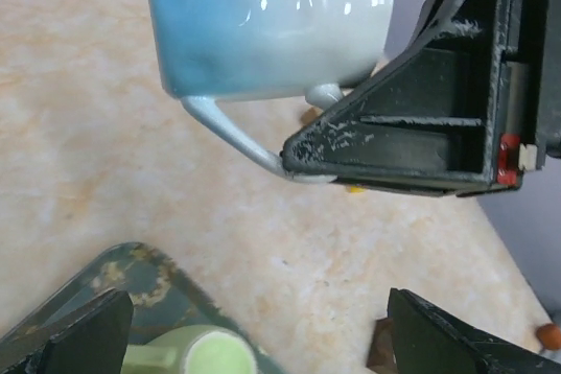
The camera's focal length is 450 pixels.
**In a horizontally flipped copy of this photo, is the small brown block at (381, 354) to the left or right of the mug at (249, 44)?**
left

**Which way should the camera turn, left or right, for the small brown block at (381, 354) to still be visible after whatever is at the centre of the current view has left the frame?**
right

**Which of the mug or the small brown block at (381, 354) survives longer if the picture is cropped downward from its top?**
the small brown block

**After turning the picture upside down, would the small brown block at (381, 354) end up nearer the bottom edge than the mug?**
no

